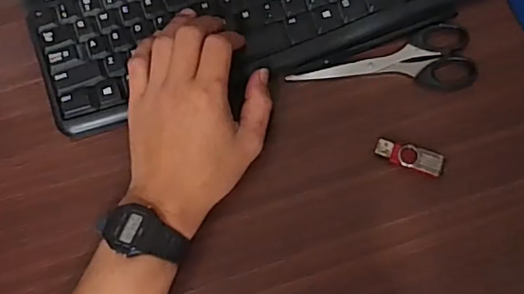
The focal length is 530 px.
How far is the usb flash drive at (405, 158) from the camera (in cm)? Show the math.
Opposite edges: (375, 145), (444, 167)
True size parallel to the image plane ≈ 5.6 cm
Size in the image = √((444 − 375)² + (167 − 145)²) = 72 px
Distance = focal length × true size ÷ size in the image = 530 × 5.6 ÷ 72 = 41.2 cm
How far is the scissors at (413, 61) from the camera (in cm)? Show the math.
Opposite edges: (285, 79), (468, 42)
True size parallel to the image plane ≈ 15.4 cm
Size in the image = √((468 − 285)² + (79 − 42)²) = 187 px
Distance = focal length × true size ÷ size in the image = 530 × 15.4 ÷ 187 = 43.6 cm
